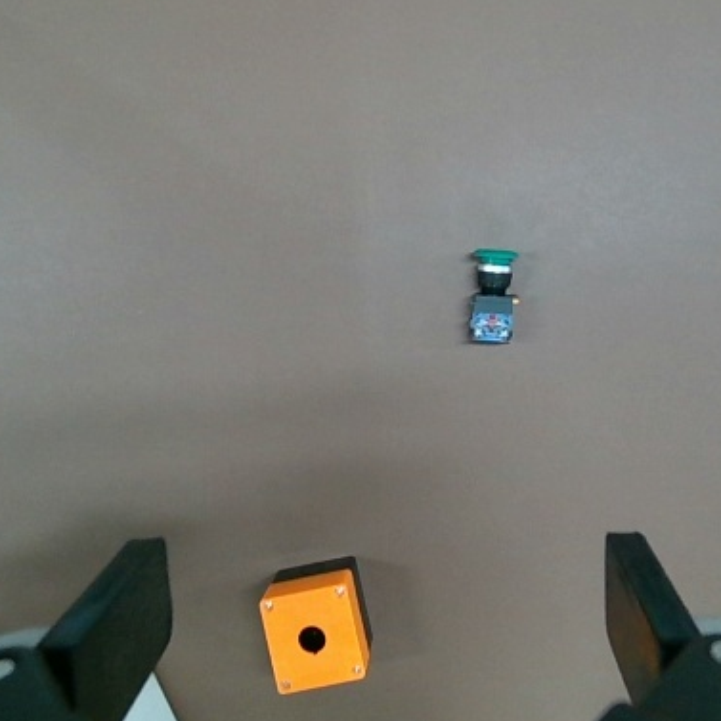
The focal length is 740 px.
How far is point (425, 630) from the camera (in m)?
0.653
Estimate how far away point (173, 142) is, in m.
0.653
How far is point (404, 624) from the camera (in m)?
0.653
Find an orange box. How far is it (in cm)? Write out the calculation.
Position in the image: (314, 618)
Opposite edges: (304, 567), (328, 685)
Span in pixels = sqrt((328 - 304)^2 + (685 - 567)^2) = 120 px
True span: about 9.5 cm
Depth = focal length * true span / span in pixels = 740 * 9.5 / 120 = 58.6 cm
